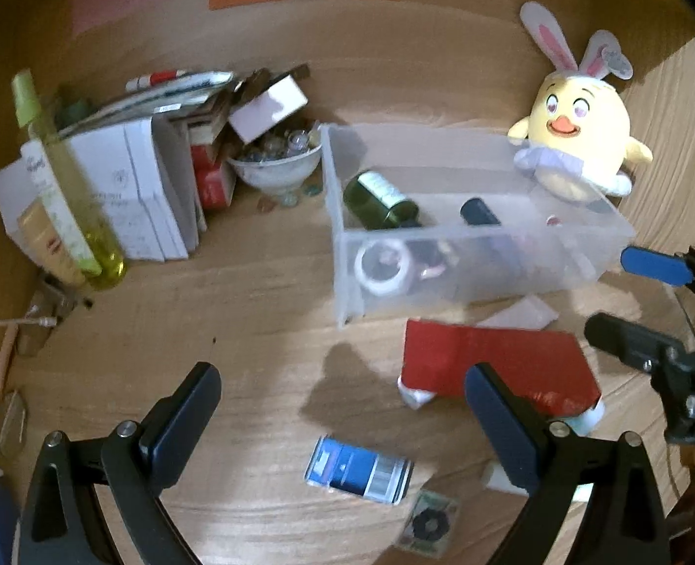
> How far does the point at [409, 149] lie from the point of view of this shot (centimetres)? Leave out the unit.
27.1
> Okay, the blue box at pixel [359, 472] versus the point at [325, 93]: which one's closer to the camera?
blue box at pixel [359, 472]
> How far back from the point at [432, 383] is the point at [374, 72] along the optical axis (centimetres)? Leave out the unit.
14.6
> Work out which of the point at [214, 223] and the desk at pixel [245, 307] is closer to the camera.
desk at pixel [245, 307]
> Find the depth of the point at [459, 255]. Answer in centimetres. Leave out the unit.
16.8
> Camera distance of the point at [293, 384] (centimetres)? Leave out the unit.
17.5
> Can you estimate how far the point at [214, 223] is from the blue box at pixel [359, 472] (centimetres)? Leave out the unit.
25.6
